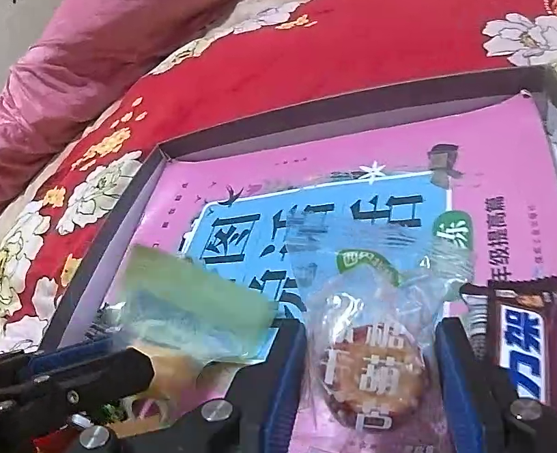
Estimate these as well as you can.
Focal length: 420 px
Distance, the chocolate bar near x=521, y=346 to the pink quilt near x=119, y=18 in m? 0.795 m
Which sits further from the lens, the chocolate bar near x=521, y=346 or the pink quilt near x=119, y=18? the pink quilt
the depth at point x=269, y=333 in m? 0.196 m
Give the depth of point x=285, y=26 relative to the camera. Measure in m. 0.522 m
What's the z-distance of point x=380, y=316 from the camera in m? 0.105 m
